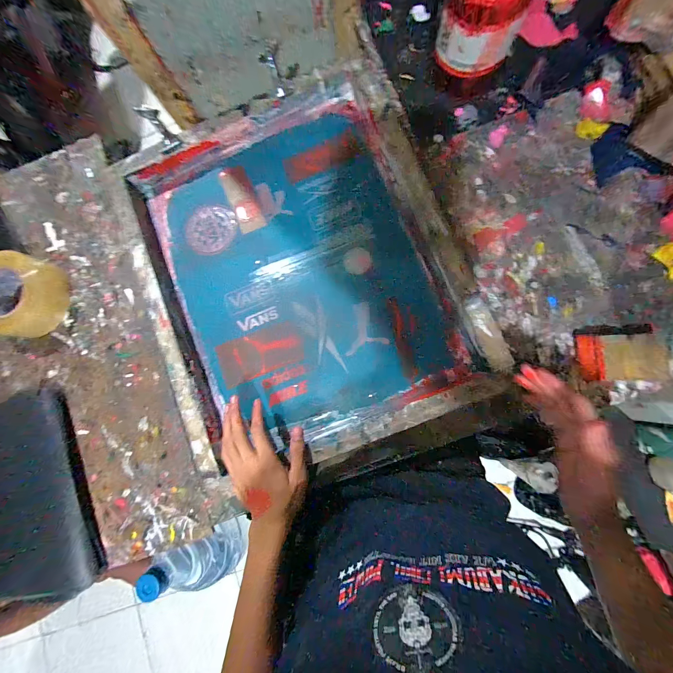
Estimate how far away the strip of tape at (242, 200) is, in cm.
48.8
